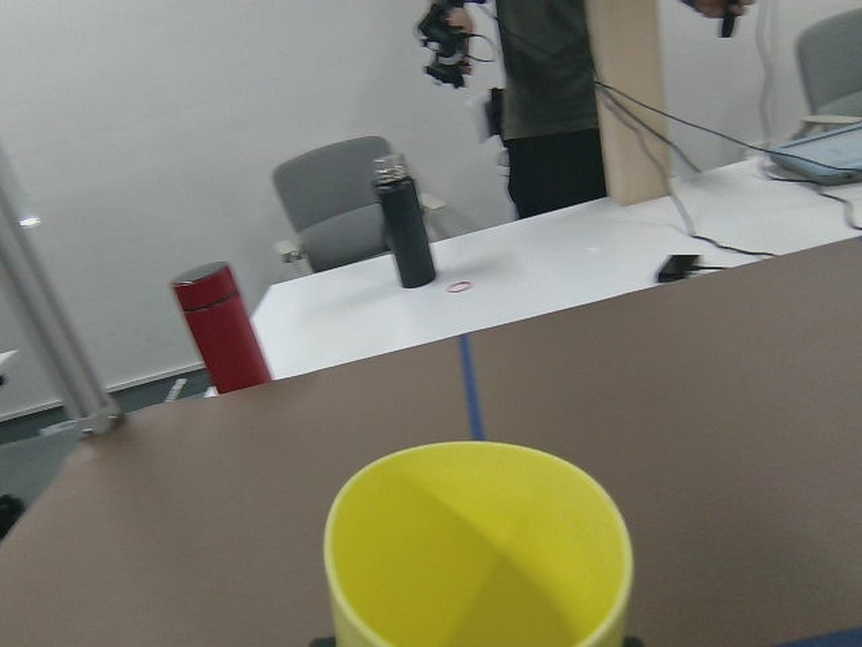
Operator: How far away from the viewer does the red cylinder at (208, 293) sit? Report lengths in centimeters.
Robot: 63.4 centimeters
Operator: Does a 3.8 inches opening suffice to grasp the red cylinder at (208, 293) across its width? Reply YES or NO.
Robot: YES
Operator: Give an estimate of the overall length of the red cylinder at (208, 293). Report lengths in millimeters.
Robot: 134 millimeters
